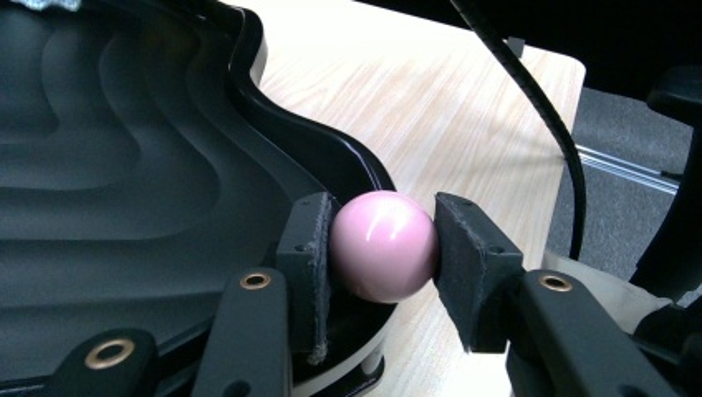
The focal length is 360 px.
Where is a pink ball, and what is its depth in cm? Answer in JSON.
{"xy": [384, 245], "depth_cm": 9.2}
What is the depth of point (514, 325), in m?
0.072
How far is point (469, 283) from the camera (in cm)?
8.0
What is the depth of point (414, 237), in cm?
9.4
